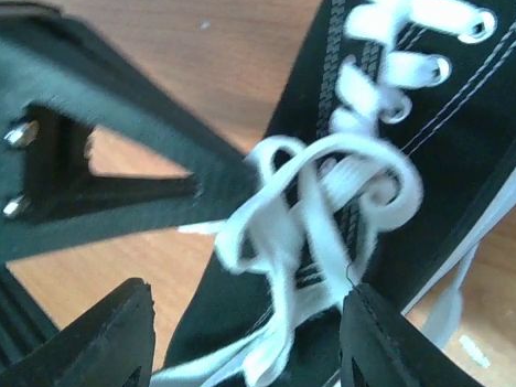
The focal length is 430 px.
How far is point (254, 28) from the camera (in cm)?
21.5
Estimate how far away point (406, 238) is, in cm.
13.1
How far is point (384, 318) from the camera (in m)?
0.074
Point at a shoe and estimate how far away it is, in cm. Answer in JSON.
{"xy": [442, 82], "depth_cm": 12.9}
